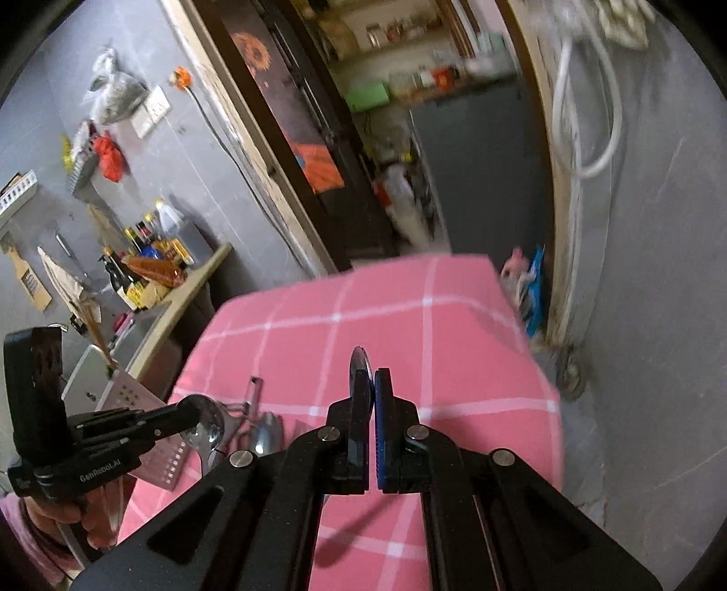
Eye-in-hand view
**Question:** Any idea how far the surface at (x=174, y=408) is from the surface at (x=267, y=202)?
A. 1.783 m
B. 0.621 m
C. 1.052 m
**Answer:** B

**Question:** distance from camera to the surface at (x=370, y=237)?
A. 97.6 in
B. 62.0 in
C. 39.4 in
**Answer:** B

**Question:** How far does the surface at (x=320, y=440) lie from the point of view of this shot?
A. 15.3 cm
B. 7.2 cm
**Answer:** B

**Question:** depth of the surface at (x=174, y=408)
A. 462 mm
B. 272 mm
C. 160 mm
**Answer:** C

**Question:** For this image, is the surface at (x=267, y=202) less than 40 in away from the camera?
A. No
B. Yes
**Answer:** B

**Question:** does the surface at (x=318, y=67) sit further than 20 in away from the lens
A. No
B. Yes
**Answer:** B

